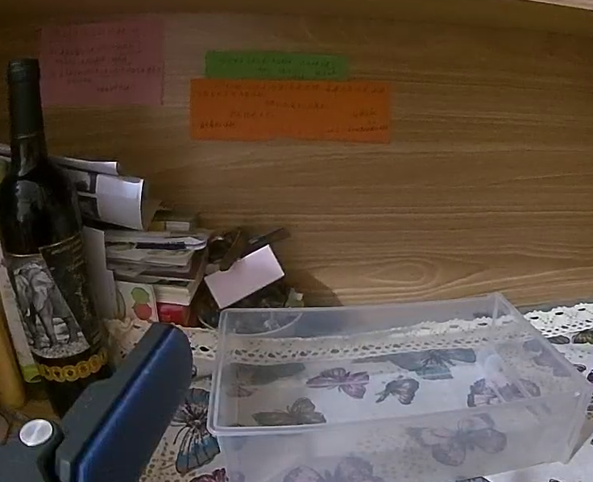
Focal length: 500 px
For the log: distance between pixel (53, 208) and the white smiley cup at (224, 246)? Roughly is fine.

I'd need a view that shows the white smiley cup, and this one doesn't.

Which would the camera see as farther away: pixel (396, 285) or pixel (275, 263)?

pixel (396, 285)

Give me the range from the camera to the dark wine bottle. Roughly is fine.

328 mm

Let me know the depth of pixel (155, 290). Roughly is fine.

433 mm

